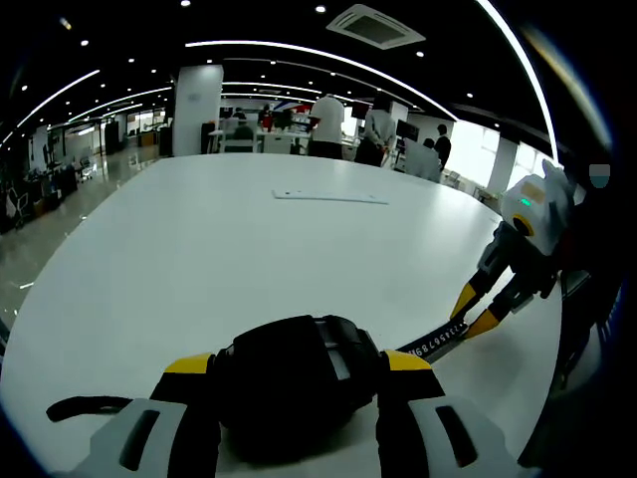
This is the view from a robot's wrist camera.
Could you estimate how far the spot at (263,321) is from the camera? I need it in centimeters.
17.6cm
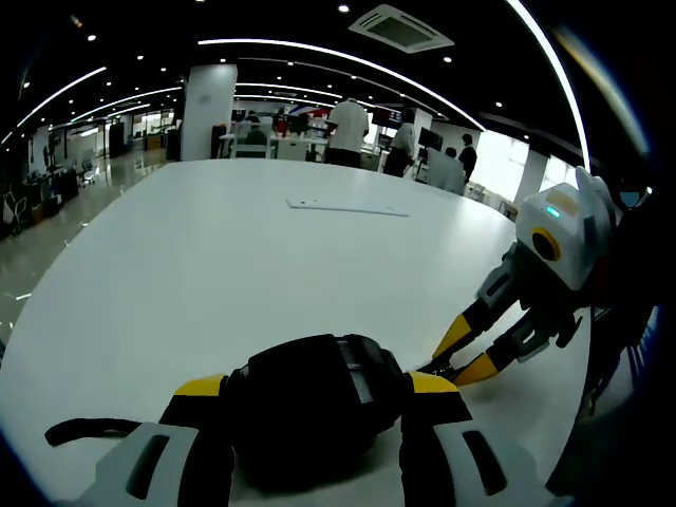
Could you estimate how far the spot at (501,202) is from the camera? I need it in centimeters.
395.4cm
